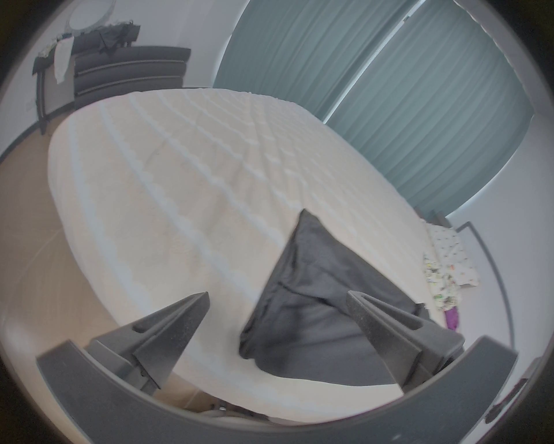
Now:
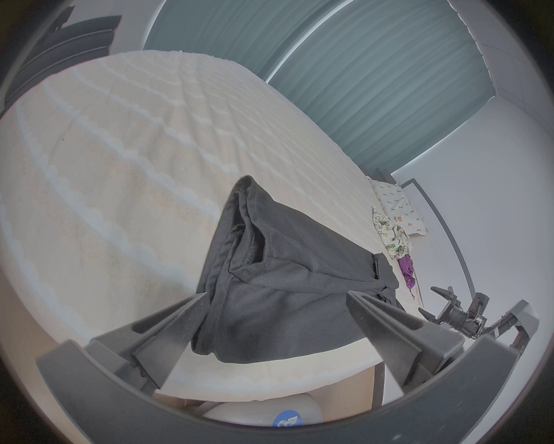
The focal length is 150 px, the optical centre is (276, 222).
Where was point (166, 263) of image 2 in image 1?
[236, 272]
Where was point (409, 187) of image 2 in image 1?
[464, 231]
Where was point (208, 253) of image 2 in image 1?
[270, 272]
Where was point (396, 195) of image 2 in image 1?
[450, 240]
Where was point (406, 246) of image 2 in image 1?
[455, 297]
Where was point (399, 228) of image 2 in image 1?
[450, 277]
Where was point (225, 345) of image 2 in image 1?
[267, 351]
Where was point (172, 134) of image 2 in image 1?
[249, 170]
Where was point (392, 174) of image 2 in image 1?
[447, 217]
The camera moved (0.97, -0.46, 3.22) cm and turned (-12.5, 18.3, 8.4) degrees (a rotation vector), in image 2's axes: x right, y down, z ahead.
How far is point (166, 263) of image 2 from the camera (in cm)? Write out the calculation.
Match in image 1: (236, 272)
Lens distortion: too large to triangulate
Depth: about 10.5 cm
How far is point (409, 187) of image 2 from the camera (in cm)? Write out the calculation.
Match in image 1: (464, 231)
Lens distortion: too large to triangulate
Depth: about 132.1 cm
